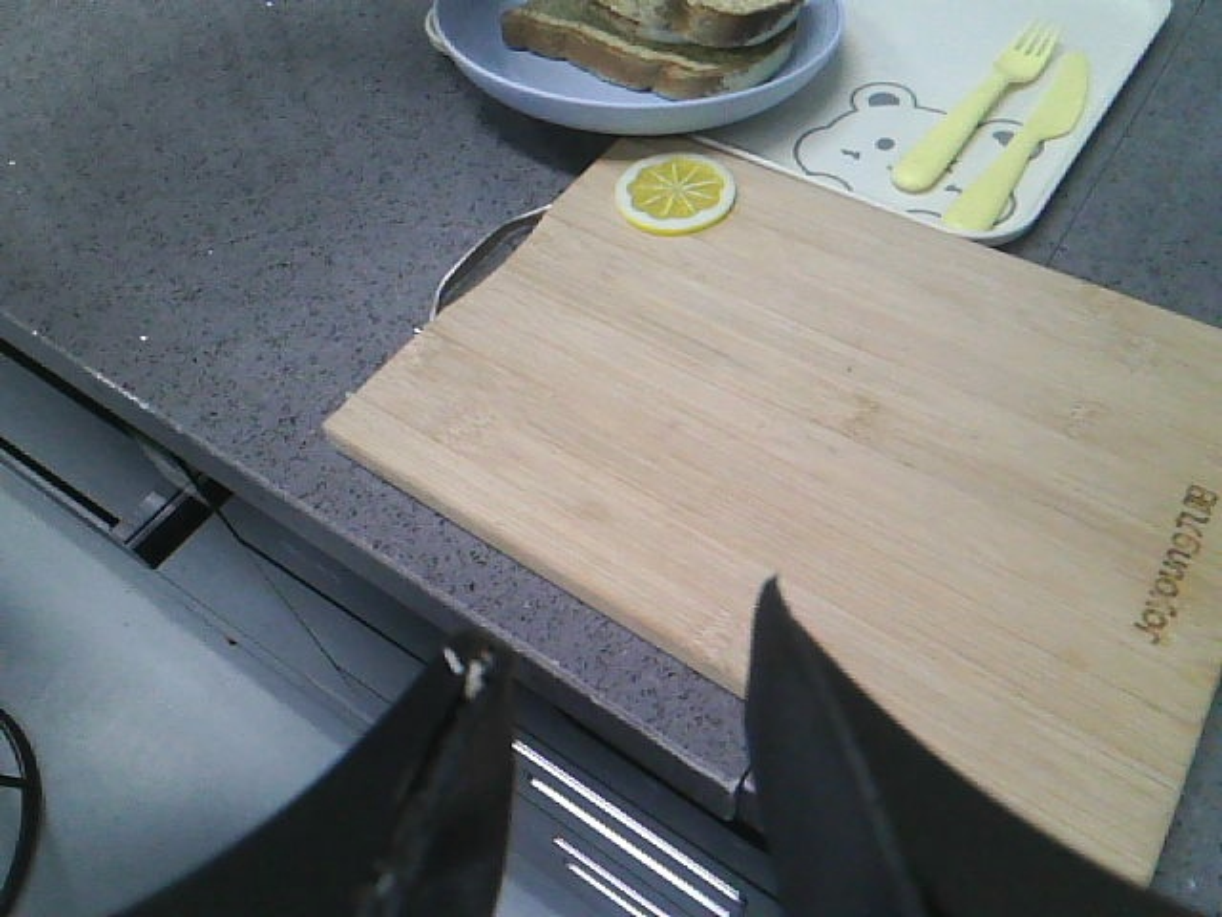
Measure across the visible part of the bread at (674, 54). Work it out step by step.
Real size ≈ 15.6 cm
Endpoints: (503, 33), (780, 68)
Apparent size = √((780 − 503)² + (68 − 33)²) = 279 px
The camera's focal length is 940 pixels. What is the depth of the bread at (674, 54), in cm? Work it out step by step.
Distance = focal length × real size ÷ apparent size = 940 × 15.6 ÷ 279 = 52.6 cm
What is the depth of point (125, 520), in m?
0.67
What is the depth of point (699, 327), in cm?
41.2
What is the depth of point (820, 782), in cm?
8.1
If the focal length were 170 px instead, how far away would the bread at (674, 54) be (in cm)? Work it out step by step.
Distance = focal length × real size ÷ apparent size = 170 × 15.6 ÷ 279 = 9.5 cm
